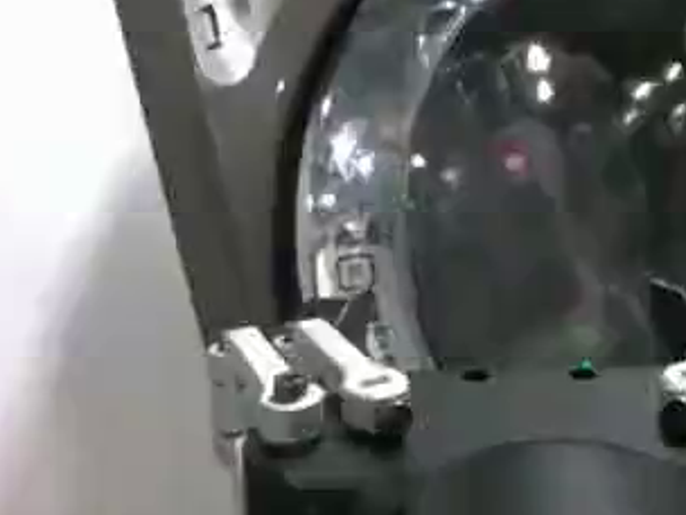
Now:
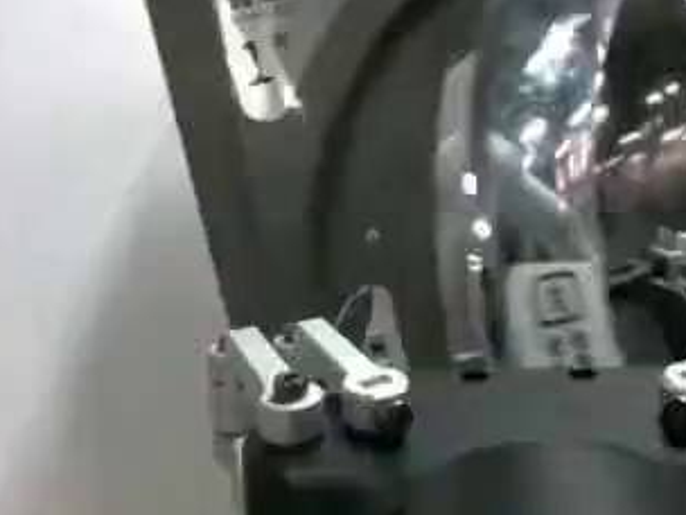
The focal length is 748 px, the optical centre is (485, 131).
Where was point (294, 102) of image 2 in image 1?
[256, 65]
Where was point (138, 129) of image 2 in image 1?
[119, 102]
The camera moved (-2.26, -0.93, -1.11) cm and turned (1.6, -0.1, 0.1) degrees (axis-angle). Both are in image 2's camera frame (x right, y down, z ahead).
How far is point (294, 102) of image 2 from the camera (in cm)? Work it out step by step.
In image 1: (256, 65)
Lens distortion: small
Corrected for the turn = (256, 65) rotated by (-1.6, 0.1, -0.1) degrees = (258, 86)
Shift in x = 258 − 294 = -36 px
Pixels from centre = 258 − 485 = -227 px
Depth = (focal length × move right − pixels from centre × move ahead) ÷ shift = (748 × (-2.26) − (-227) × (-1.11)) ÷ (-36) = (-1690.48 − 251.97) ÷ (-36) = -1942.45 ÷ (-36) = 54.0 cm
